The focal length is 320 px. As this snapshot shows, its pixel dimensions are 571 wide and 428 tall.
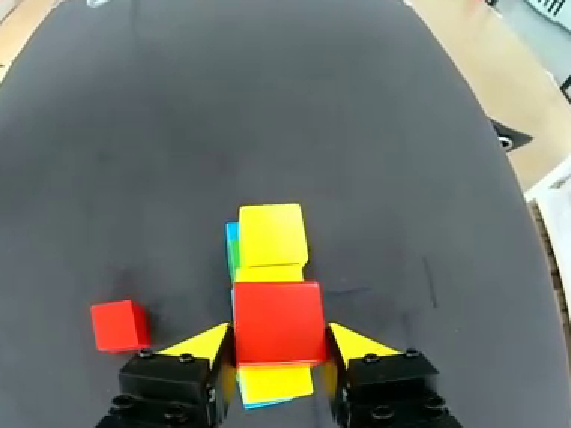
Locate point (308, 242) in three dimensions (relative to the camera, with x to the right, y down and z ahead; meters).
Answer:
(0.018, 0.022, 0.246)

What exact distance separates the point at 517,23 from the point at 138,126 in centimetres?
470.6

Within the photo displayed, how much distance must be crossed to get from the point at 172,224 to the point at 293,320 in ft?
0.520

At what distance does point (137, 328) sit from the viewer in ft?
0.579

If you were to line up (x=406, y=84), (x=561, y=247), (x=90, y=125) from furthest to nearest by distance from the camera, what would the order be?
1. (x=561, y=247)
2. (x=406, y=84)
3. (x=90, y=125)

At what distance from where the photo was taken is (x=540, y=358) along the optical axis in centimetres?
21.8

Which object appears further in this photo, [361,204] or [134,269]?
[361,204]

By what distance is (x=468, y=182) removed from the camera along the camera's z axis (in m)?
0.300

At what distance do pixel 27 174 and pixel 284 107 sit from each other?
27.1 centimetres

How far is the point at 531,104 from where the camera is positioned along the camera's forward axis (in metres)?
1.856

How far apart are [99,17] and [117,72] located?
0.175 meters

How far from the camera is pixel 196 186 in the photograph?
253 millimetres

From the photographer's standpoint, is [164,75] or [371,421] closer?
[371,421]

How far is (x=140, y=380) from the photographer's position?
0.069 metres

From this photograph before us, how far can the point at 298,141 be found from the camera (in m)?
0.289

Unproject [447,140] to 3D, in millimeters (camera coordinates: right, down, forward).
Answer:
(184, -84, 324)

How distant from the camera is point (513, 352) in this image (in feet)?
0.721

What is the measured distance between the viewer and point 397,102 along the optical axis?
0.337m

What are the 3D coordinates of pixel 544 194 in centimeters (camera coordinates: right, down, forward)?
(125.1, -9.4, 115.8)

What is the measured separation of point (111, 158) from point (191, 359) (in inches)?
9.30

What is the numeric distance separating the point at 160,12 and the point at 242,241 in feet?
1.344

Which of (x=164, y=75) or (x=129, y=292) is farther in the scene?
(x=164, y=75)

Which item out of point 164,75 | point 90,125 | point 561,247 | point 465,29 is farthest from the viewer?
point 465,29
